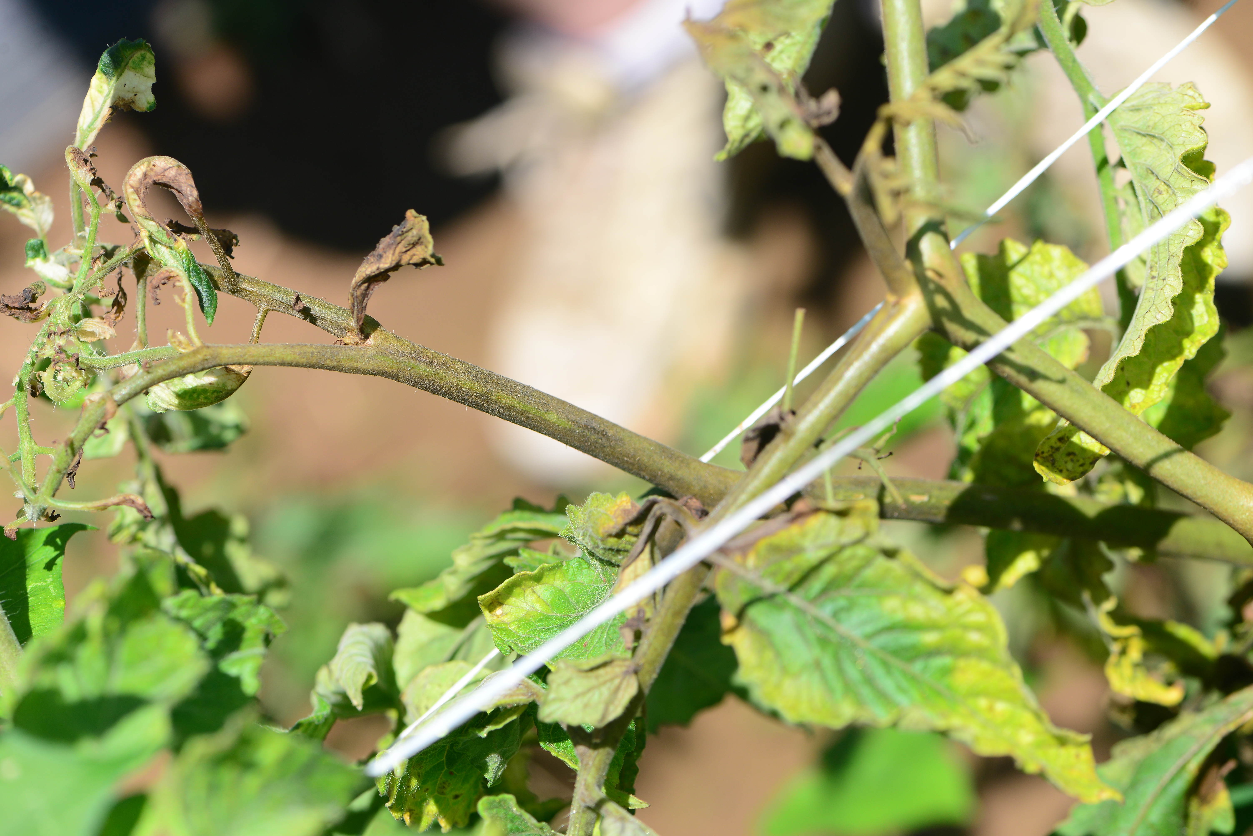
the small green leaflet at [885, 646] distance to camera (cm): 18.2
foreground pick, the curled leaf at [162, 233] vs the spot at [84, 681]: spot at [84, 681]
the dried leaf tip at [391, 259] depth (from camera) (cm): 20.7
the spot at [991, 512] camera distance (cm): 23.6
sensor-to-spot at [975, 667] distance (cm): 17.9
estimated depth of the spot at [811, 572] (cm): 18.4
